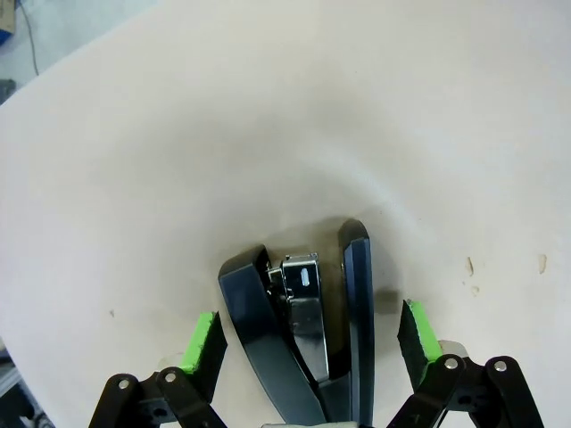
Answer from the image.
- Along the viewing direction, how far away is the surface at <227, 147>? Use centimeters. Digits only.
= 13.6
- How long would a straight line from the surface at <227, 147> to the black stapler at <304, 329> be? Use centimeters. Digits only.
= 8.5
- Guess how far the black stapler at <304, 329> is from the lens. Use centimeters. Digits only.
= 12.8
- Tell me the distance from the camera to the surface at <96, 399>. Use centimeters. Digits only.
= 16.6
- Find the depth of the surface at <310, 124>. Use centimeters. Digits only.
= 13.5
